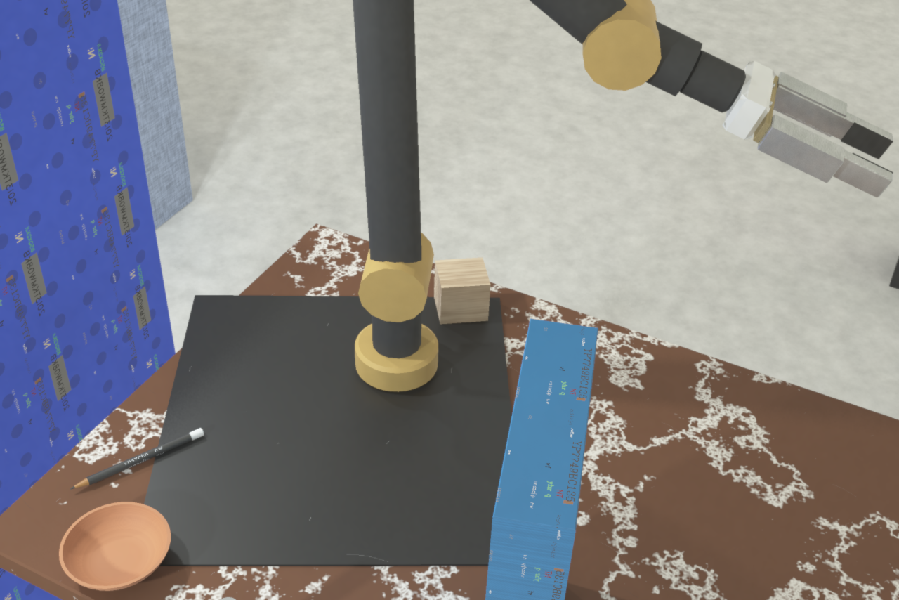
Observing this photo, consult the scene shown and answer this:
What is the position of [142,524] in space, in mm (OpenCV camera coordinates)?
(-289, 212, 1037)

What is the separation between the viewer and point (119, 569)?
100.6 cm

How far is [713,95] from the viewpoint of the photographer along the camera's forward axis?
1.01 metres

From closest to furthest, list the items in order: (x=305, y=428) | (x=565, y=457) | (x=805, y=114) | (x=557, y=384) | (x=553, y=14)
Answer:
(x=565, y=457)
(x=557, y=384)
(x=553, y=14)
(x=805, y=114)
(x=305, y=428)

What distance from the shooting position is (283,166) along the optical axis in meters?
3.23

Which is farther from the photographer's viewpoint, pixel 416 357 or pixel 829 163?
pixel 416 357

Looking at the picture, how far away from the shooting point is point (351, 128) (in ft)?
11.19

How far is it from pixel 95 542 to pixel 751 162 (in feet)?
8.85

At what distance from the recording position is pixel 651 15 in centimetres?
100.4

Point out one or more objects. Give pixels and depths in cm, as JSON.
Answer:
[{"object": "box", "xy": [543, 465], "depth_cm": 71.6}, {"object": "block", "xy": [461, 290], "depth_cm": 127.0}]

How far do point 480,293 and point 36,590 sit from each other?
34.58 inches

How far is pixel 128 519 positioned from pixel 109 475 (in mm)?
71

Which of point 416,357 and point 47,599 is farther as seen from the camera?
point 47,599

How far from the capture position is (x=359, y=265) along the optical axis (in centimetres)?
138.6

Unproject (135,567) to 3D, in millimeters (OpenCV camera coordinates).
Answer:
(-288, 245, 1008)

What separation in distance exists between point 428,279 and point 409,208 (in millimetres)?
95

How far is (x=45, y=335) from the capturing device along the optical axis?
1.49m

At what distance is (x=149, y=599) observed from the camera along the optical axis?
3.246 feet
